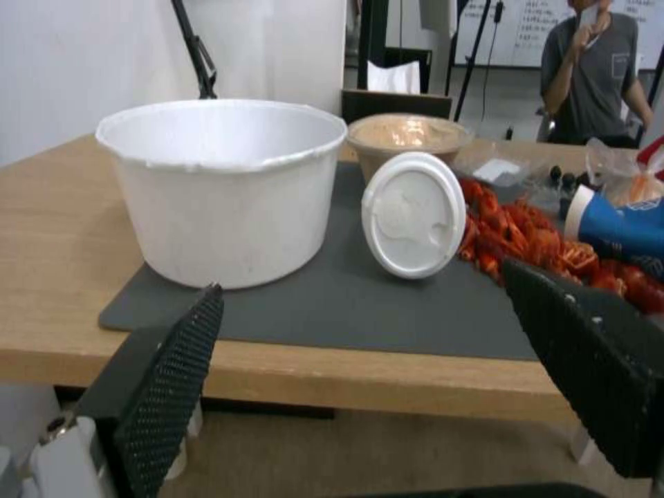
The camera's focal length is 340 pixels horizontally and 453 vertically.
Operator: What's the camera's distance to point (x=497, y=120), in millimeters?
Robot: 2732mm
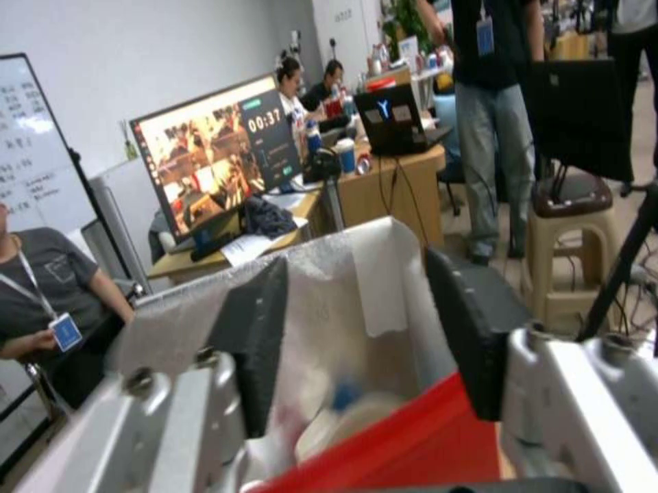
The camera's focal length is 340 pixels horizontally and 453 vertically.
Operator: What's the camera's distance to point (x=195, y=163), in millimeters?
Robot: 1288mm
